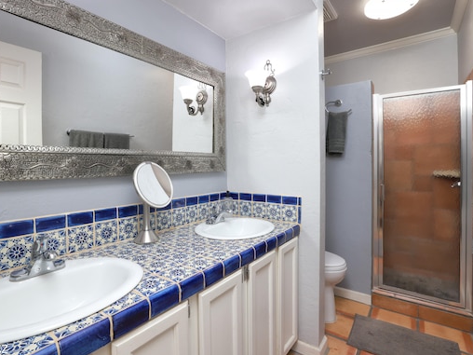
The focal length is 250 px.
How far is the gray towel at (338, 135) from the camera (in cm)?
229.3
